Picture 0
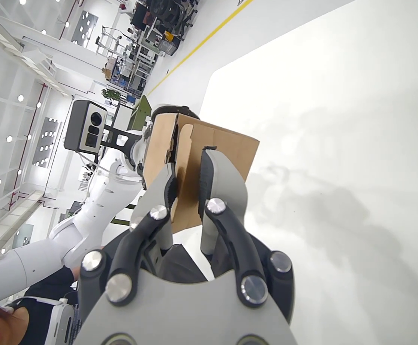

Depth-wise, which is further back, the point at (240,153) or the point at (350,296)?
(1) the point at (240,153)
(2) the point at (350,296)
(2)
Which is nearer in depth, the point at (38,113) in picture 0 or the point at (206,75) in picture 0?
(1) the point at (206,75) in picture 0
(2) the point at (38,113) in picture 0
(1)
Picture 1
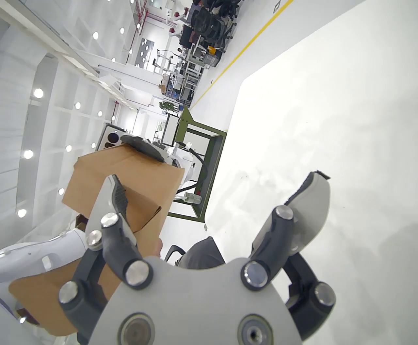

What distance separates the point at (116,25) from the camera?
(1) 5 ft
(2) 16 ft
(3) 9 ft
(2)
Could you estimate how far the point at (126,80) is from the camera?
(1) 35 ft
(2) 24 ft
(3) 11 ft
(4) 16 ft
(4)
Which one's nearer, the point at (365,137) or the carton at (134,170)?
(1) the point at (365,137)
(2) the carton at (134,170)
(2)
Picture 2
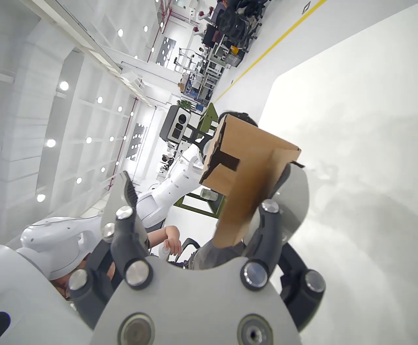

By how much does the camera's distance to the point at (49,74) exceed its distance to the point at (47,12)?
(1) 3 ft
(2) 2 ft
(2)
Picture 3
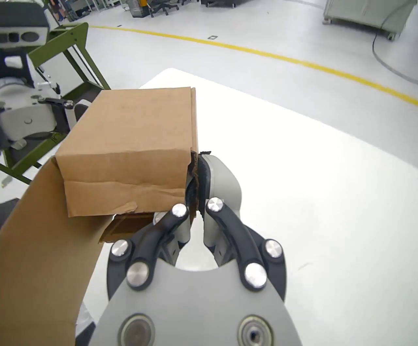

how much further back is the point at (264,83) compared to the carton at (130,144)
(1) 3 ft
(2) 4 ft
(2)
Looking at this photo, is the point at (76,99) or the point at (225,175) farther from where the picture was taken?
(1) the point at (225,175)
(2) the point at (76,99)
(2)
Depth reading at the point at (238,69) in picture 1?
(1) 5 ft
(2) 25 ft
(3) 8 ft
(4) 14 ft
(3)
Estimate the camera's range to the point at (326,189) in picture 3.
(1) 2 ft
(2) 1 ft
(2)
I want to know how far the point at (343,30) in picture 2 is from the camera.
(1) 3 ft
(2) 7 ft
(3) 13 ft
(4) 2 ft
(1)
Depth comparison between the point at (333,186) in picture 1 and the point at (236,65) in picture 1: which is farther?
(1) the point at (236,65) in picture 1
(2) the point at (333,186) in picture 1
(1)
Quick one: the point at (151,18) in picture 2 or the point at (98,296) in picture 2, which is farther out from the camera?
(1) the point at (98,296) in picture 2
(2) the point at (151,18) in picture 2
(2)
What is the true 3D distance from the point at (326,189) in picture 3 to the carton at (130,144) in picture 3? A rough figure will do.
1 ft.
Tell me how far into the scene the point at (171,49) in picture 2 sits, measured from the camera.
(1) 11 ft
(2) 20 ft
(2)
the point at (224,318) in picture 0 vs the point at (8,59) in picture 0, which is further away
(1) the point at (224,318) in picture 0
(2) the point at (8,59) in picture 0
(2)
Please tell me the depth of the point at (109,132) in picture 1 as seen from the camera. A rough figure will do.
1 ft.
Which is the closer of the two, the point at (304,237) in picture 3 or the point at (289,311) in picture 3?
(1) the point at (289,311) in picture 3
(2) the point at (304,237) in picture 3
(1)
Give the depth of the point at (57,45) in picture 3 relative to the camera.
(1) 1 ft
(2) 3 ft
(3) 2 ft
(3)
